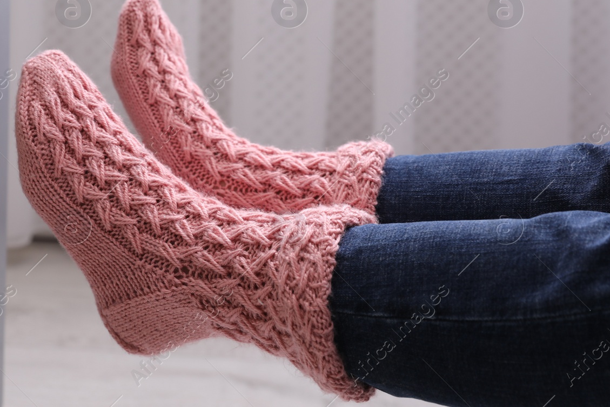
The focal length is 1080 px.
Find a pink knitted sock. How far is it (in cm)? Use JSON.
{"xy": [215, 141], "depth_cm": 82.0}
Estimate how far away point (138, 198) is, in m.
0.716
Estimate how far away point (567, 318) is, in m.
0.565
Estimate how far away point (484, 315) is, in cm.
57.9
